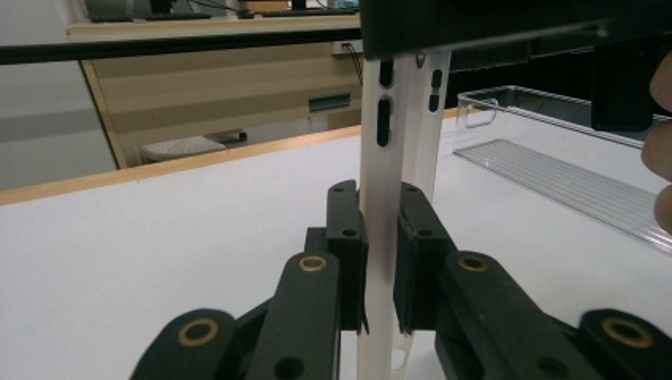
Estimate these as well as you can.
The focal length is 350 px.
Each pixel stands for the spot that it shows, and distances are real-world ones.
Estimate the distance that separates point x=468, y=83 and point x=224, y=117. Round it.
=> I'd say 101 centimeters.
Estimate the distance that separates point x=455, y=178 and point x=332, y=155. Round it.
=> I'd say 15 centimeters.
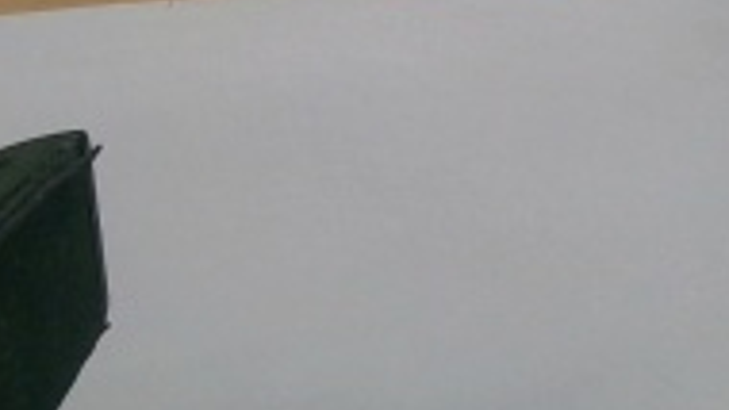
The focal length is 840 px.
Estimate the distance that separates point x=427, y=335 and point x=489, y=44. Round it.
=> I'd say 20 centimeters.
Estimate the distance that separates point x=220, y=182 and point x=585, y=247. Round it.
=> I'd say 12 centimeters.
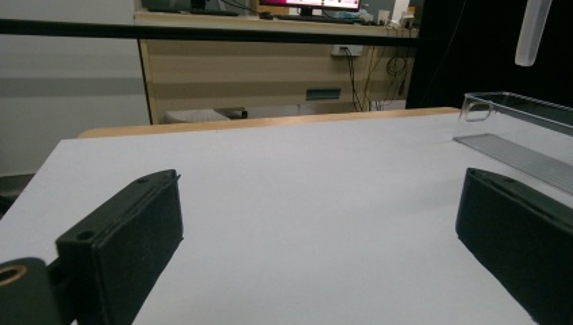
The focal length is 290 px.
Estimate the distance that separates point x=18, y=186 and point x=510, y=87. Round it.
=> I'd say 214 centimeters.
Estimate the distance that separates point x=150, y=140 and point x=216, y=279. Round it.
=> I'd say 26 centimeters.
